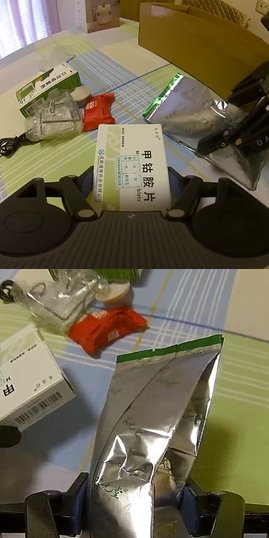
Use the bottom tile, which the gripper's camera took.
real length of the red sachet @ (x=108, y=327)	6.8 cm.
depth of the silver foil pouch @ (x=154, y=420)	11.4 cm.
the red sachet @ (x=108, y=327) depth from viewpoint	27.5 cm.
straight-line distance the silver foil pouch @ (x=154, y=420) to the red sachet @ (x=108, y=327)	18.3 cm.
